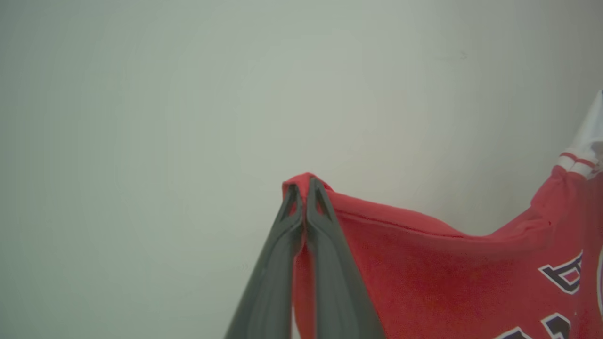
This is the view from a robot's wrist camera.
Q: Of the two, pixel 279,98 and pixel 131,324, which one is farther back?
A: pixel 279,98
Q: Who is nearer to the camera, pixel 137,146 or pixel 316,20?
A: pixel 137,146
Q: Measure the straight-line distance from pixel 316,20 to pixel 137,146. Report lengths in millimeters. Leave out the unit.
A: 414
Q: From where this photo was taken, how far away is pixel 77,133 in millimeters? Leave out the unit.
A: 335
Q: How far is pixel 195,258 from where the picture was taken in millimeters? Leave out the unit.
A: 324
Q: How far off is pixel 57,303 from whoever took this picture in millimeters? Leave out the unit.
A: 250
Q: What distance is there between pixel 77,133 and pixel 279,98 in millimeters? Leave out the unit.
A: 331
